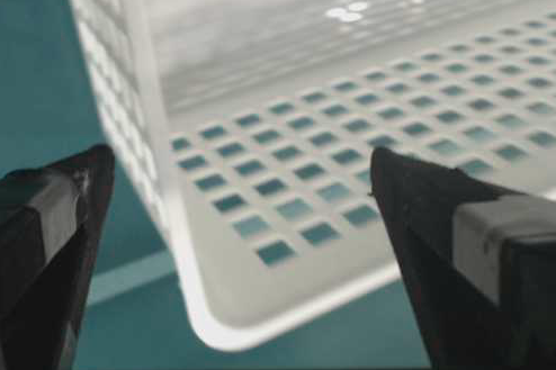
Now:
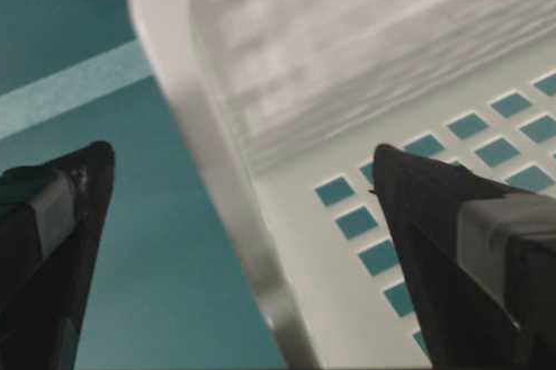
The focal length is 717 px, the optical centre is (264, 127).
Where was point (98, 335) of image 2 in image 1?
out of view
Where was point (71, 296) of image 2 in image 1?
on the gripper
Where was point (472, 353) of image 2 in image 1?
on the gripper
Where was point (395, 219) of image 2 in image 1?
on the gripper
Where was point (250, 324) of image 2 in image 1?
out of view
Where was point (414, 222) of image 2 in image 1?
on the gripper
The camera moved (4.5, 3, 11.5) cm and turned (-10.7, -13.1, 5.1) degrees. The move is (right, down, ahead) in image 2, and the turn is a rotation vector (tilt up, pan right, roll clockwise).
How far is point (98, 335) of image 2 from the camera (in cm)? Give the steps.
Same point in image 1: out of view, so can't triangulate
Depth by eye ≈ 25.2 cm
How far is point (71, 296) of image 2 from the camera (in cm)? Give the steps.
Same point in image 1: it moves with the camera, so can't triangulate
Depth by eye ≈ 13.5 cm
